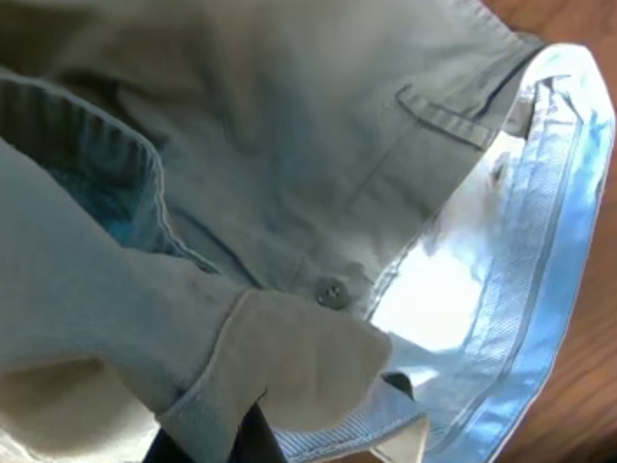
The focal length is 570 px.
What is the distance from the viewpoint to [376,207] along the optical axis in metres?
0.29

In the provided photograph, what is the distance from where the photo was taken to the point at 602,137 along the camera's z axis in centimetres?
31.1

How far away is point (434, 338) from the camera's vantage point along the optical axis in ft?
1.02

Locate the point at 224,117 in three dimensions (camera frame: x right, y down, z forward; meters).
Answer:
(-0.045, -0.060, 0.298)

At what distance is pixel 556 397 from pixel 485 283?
74 mm

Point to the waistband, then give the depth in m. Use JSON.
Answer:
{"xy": [483, 28], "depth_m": 0.306}

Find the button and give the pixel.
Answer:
(327, 292)

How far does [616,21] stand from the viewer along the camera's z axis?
362 mm

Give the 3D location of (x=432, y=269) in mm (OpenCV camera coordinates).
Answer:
(63, 20, 312)

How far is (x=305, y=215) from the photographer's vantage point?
0.963 ft

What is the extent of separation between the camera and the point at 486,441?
0.28 meters

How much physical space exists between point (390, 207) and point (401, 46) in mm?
85

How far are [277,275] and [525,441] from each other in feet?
0.53

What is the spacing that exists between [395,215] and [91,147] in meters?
0.15

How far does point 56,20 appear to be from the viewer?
0.29 meters

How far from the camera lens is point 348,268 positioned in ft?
0.96
